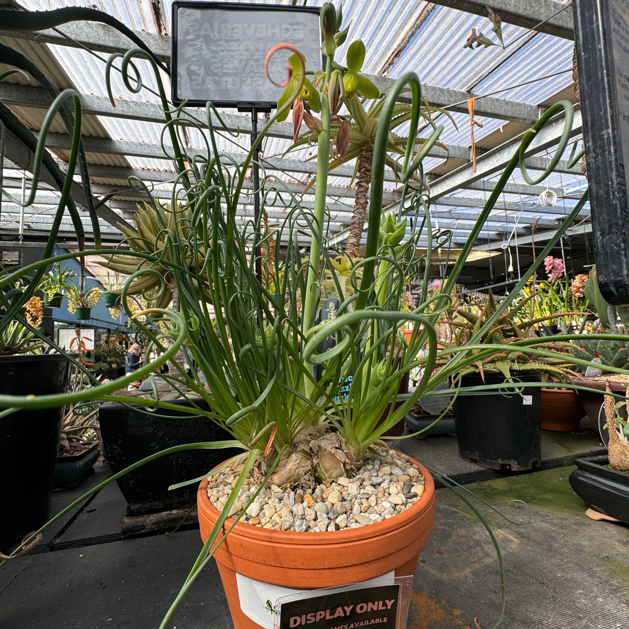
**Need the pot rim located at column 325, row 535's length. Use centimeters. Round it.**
~19cm

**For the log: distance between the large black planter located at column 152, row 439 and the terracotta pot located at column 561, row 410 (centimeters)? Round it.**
~106cm

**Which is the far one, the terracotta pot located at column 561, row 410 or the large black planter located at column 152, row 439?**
the terracotta pot

